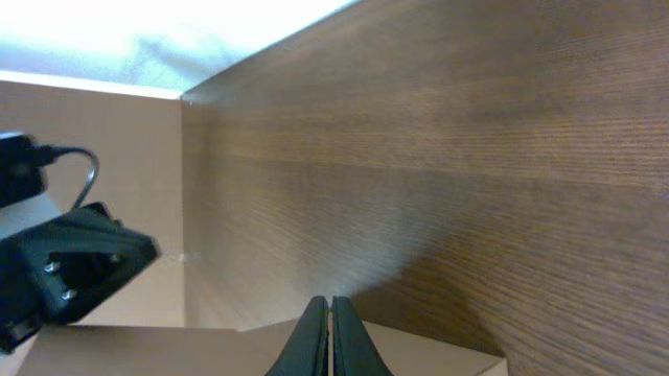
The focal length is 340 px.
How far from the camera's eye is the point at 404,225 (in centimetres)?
26.7

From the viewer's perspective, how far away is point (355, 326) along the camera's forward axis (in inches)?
2.89

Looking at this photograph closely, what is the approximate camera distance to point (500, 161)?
20.4cm

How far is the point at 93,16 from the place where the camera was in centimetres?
39.2

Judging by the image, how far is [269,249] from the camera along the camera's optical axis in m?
0.462

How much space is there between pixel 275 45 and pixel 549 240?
382 mm

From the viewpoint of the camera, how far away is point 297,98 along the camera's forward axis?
395 mm

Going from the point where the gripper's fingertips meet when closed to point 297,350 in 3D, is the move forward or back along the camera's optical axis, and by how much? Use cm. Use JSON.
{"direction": "back", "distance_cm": 3.1}

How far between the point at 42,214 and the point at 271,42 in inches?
12.47

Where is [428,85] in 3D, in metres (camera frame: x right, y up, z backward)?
(0.070, 0.074, -0.246)

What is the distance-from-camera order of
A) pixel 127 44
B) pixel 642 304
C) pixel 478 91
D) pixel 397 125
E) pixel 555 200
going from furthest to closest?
pixel 127 44 → pixel 397 125 → pixel 478 91 → pixel 555 200 → pixel 642 304

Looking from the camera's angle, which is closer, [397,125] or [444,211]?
[444,211]

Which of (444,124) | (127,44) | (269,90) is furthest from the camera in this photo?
(127,44)

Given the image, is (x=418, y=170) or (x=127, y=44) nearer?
(x=418, y=170)

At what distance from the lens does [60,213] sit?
0.783ft

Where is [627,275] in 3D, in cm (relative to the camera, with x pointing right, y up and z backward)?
(13.9, -4.1, -15.7)

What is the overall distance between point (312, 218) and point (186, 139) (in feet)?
1.866

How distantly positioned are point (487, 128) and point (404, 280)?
0.130m

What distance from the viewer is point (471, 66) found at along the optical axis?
21.8 centimetres

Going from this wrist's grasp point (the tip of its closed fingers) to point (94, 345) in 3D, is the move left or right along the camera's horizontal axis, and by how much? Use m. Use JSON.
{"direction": "left", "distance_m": 0.136}

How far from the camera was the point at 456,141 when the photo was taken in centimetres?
22.8

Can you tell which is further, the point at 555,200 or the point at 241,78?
the point at 241,78

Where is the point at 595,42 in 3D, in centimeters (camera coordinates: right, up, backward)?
(13.0, 7.1, -16.5)

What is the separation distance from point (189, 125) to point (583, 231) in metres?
0.789

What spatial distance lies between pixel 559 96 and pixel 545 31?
0.122 ft

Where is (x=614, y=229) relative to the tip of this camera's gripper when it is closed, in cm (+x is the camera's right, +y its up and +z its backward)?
(13.5, 1.5, -6.6)

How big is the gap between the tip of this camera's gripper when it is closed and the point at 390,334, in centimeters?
19.0
